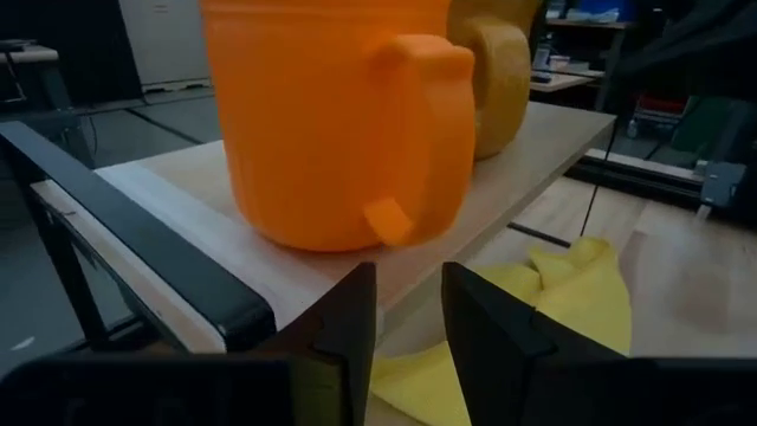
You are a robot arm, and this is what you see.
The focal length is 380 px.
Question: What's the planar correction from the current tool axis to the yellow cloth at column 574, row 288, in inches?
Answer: Right by 5.8 inches, then down by 4.1 inches

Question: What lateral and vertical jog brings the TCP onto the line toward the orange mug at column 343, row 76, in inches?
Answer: Left by 0.8 inches, then up by 2.2 inches

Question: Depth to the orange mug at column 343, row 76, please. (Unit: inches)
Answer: 4.3 inches

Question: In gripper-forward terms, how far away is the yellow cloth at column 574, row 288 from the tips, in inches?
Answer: 7.0 inches

